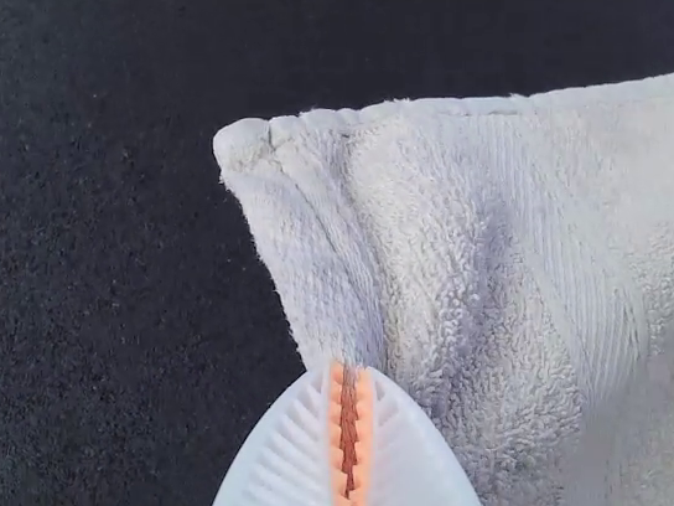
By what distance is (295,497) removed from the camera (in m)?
0.094

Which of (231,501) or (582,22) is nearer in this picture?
(231,501)

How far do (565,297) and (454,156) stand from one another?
42mm

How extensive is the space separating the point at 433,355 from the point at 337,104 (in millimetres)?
99

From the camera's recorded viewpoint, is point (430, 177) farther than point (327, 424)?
Yes

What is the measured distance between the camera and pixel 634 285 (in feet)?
0.486

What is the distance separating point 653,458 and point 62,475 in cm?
14.9

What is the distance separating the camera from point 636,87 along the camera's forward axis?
18.1 centimetres

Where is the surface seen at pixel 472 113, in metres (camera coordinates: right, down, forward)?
(0.034, -0.035, 0.167)

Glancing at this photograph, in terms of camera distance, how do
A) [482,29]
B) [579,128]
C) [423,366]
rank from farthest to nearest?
[482,29] > [579,128] > [423,366]

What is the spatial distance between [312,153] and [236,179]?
2.8 centimetres

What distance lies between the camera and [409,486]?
94mm

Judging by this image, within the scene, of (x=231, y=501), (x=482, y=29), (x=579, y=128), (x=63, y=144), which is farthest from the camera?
(x=482, y=29)

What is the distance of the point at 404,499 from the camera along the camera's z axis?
92mm

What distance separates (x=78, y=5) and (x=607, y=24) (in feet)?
0.658

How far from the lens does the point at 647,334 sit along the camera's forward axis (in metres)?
0.144

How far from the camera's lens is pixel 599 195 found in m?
0.160

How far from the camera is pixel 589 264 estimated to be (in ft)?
0.494

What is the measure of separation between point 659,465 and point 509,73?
13.6cm

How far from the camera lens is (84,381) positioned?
170 millimetres

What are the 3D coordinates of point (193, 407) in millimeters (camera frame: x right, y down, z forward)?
(-37, 39, 169)

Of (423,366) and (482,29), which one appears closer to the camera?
(423,366)

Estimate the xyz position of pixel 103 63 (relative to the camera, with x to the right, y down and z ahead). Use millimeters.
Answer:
(-80, -64, 212)
